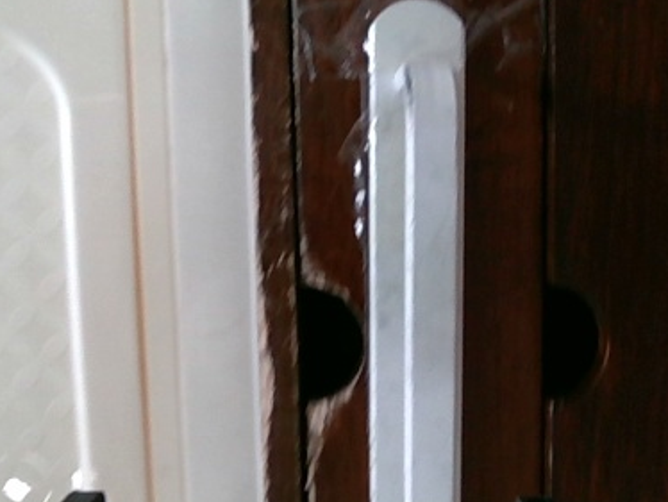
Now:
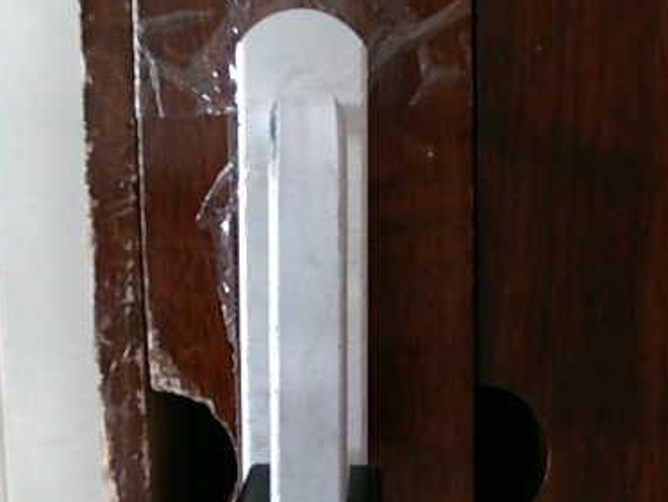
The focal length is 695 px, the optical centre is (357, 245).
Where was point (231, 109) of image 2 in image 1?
[363, 75]
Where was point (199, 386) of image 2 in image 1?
[338, 281]
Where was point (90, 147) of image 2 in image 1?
[256, 98]
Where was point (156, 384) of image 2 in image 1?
[305, 281]
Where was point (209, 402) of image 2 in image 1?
[345, 293]
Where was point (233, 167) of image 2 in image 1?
[365, 117]
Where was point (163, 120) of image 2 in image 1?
[313, 82]
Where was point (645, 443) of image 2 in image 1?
out of view
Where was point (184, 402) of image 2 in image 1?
[324, 296]
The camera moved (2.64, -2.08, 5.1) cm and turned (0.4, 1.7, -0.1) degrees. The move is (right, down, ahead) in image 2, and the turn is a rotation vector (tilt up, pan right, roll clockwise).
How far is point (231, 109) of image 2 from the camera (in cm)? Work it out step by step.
Match in image 1: (363, 75)
Lens distortion: small
Without the rotation = (363, 75) rotated by (-0.4, -1.7, 0.1) degrees = (343, 80)
Shift in x = 343 - 231 = 112 px
Pixels from centre = 343 - 357 = -14 px
Depth = (focal length * move right - pixels from centre * move ahead) / shift = (695 * 2.64 - (-14) * 5.1) / 112 = (1834.8 - (-71.4)) / 112 = 1906.2 / 112 = 17.0 cm
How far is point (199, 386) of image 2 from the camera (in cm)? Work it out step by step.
Match in image 1: (338, 281)
Lens distortion: small
Without the rotation = (338, 281) rotated by (-0.4, -1.7, 0.1) degrees = (317, 286)
Shift in x = 317 - 199 = 118 px
Pixels from centre = 317 - 357 = -40 px
Depth = (focal length * move right - pixels from centre * move ahead) / shift = (695 * 2.64 - (-40) * 5.1) / 118 = (1834.8 - (-204)) / 118 = 2038.8 / 118 = 17.3 cm
